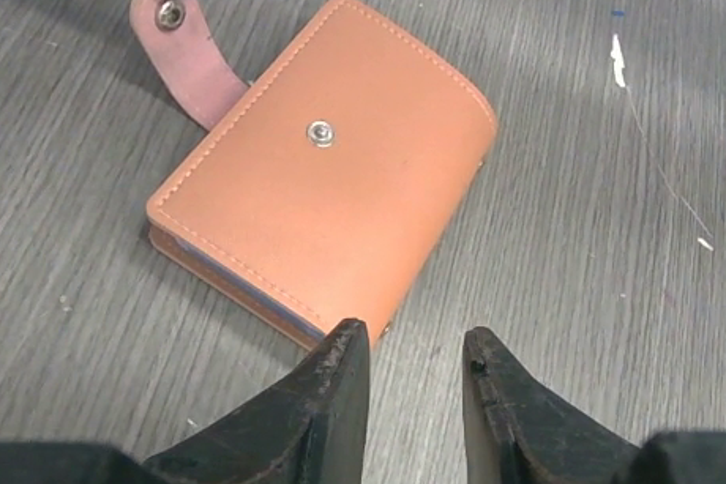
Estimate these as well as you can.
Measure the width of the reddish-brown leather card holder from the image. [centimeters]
7.4
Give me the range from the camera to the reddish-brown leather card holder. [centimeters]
20.0
